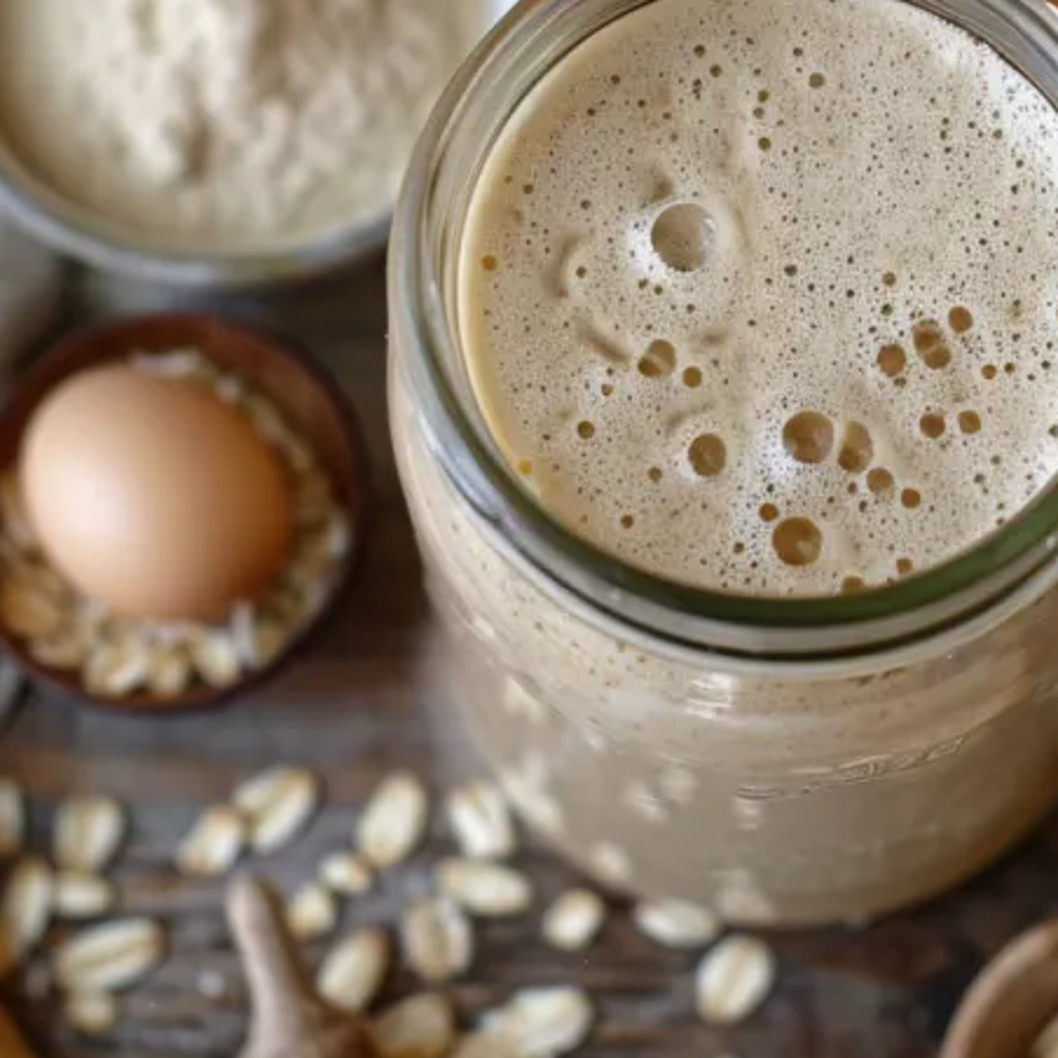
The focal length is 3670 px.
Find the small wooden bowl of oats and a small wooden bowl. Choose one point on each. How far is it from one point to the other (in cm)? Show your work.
Small wooden bowl of oats: at (169, 642), depth ≈ 63.7 cm
Small wooden bowl: at (239, 361), depth ≈ 64.8 cm
Gap in the image plane ≈ 5.0 cm
Depth gap = 64.8 - 63.7 = 1.1 cm
Straight-line distance = sqrt(gap in the image plane^2 + depth gap^2) = sqrt(5.0^2 + 1.1^2) = 5.1 cm
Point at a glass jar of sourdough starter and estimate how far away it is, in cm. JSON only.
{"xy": [787, 679], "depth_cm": 50.3}
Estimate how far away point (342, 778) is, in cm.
64.8
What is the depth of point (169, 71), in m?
0.651
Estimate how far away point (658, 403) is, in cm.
53.1
